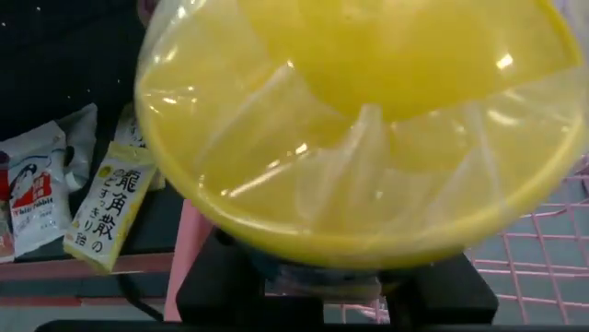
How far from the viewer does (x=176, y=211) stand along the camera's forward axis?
454mm

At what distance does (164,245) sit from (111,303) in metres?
0.73

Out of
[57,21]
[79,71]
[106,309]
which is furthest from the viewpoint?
[106,309]

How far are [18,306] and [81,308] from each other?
0.32 meters

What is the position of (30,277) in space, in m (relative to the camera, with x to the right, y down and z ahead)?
(-0.474, 0.197, 0.547)

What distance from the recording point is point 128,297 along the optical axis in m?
0.90

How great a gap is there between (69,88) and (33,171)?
164mm

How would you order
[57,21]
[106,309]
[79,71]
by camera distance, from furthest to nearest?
[106,309] > [79,71] > [57,21]

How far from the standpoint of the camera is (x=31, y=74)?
1.747 ft

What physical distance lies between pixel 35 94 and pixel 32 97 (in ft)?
0.04

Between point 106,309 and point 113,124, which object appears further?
point 106,309

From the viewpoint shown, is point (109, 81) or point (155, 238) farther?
point (109, 81)

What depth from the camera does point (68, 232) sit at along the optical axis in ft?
1.58

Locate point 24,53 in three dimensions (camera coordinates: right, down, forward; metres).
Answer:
(-0.435, -0.186, 0.489)

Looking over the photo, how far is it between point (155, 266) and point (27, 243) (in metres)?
0.27

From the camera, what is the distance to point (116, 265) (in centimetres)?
46.7

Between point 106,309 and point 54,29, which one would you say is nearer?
point 54,29

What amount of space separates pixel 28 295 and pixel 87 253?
0.94 meters

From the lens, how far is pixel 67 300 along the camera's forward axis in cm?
101.5

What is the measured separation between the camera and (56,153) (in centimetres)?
53.4

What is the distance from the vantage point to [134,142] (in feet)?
1.70

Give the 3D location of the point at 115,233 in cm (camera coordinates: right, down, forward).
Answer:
(-26.2, 9.7, 44.5)

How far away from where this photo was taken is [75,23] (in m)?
0.43
